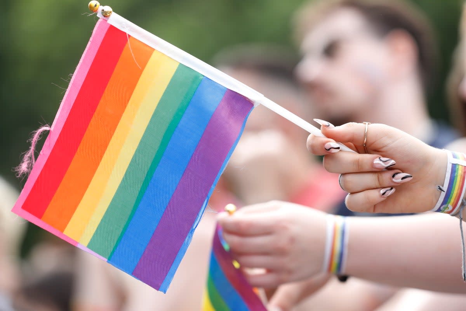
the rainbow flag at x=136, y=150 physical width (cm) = 21.0
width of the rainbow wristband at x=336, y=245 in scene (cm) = 2.2
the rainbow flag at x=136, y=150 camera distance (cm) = 81.0
